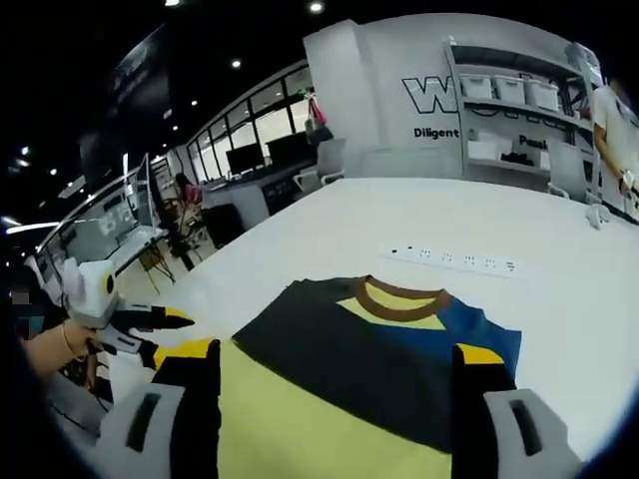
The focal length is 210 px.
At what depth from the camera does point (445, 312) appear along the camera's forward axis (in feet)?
0.776

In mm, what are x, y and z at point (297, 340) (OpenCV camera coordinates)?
(-43, 116, 247)

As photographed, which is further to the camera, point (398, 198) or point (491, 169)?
point (491, 169)

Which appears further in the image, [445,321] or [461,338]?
[445,321]

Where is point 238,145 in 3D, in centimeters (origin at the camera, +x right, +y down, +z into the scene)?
(-205.9, -231.4, 390.7)

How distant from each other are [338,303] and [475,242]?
0.300m

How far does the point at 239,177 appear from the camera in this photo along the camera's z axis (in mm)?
2410

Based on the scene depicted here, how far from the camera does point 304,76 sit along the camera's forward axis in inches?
100.83

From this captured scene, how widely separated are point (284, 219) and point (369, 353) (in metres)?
0.554

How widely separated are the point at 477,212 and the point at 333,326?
1.587ft

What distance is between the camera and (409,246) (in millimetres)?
393

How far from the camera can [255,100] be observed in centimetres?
316.1

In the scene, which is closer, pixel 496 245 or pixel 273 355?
pixel 273 355

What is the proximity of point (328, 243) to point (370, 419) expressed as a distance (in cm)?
36.6

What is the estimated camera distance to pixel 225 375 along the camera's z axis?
8.41 inches

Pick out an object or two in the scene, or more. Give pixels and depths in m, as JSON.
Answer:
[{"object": "shirt", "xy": [369, 349], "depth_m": 0.220}, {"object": "white power strip", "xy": [454, 261], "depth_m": 0.322}, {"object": "template", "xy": [290, 419], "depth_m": 0.161}]

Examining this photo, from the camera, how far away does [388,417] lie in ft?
0.475

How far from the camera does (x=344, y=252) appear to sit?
0.422m
